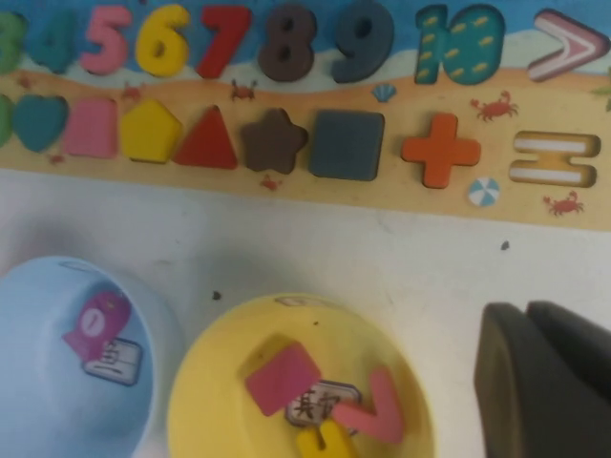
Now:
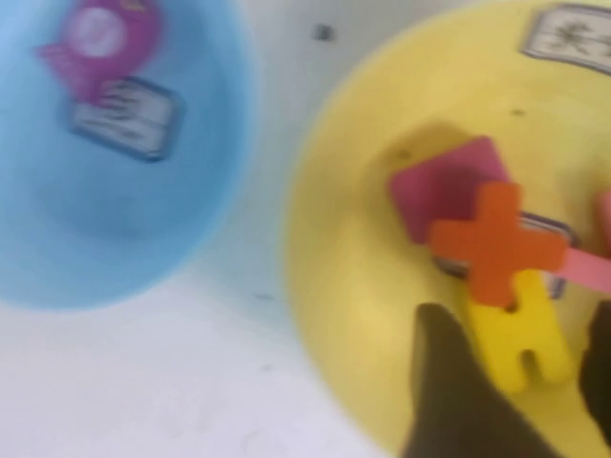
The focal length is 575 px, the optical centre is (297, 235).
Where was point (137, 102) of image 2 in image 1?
[118, 352]
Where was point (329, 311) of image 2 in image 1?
out of view
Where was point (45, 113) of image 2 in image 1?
[73, 365]
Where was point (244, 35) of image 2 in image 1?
[171, 303]
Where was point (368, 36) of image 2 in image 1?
[237, 293]
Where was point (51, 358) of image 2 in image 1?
out of view
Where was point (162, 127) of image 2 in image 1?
[133, 364]
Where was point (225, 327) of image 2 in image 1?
out of view
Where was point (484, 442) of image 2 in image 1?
on the gripper
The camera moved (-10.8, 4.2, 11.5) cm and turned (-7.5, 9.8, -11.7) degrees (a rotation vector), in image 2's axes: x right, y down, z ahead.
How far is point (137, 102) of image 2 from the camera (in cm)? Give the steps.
In image 1: (118, 352)
Lens distortion: small
With the camera's turn undone = (118, 352) rotated by (7.5, -9.8, 11.7) degrees = (-7, 230)
Shift in x = -7 − 137 = -144 px
Pixels from centre = -7 − 297 = -304 px
Depth = (focal length × move right − pixels from centre × move ahead) / shift = (575 × (-10.8) − (-304) × 11.5) / (-144) = (-6210 − (-3496)) / (-144) = -2714 / (-144) = 18.8 cm
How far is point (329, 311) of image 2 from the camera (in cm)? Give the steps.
In image 1: out of view, so can't triangulate
Depth ≈ 16.8 cm
